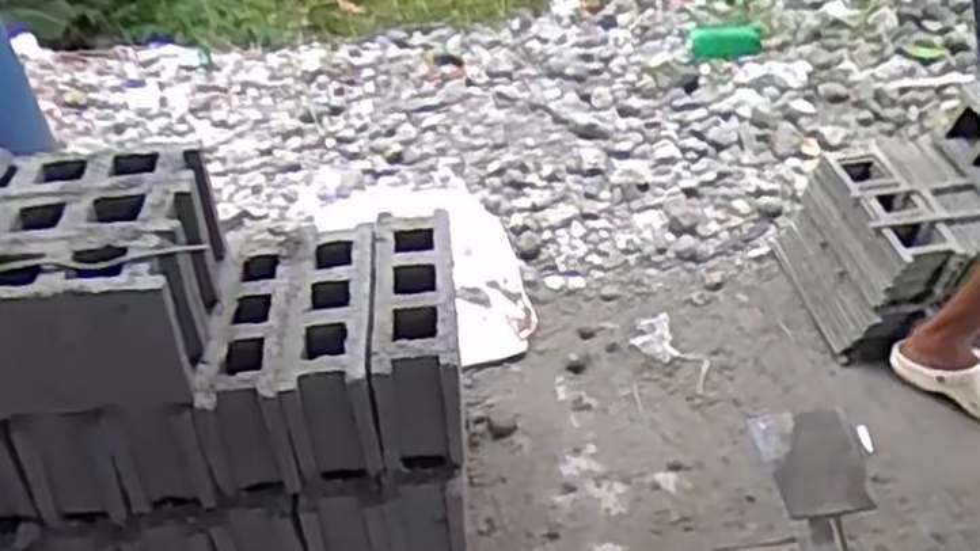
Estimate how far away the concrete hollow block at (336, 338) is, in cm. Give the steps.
Endpoints: (320, 233), (331, 477)
Real size ~ 38.7 cm
Apparent size = sqrt((331 - 320)**2 + (477 - 233)**2) = 244 px
Focal length ~ 1040 px
Distance from the camera = focal length * real size / apparent size = 1040 * 38.7 / 244 = 165.0 cm
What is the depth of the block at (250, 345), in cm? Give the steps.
Endpoints: (240, 238), (250, 487)
Real size ~ 38.9 cm
Apparent size = sqrt((250 - 240)**2 + (487 - 238)**2) = 249 px
Distance from the camera = focal length * real size / apparent size = 1040 * 38.9 / 249 = 162.5 cm
